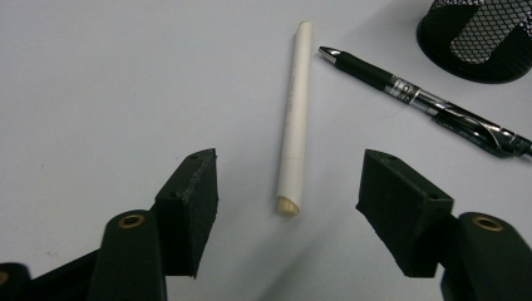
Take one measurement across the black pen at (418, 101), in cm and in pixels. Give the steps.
Physical size: about 14.0 cm
Edge pixels: (319, 51), (526, 155)
Size in pixels = sqrt((526 - 319)^2 + (155 - 51)^2) = 232 px
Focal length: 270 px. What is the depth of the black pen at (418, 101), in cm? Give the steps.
Depth = focal length * physical size / size in pixels = 270 * 14.0 / 232 = 16.3 cm
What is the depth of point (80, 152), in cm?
16.1
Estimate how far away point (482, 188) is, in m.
0.15
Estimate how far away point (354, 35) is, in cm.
21.4
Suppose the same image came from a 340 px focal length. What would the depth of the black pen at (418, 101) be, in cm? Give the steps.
Depth = focal length * physical size / size in pixels = 340 * 14.0 / 232 = 20.5 cm
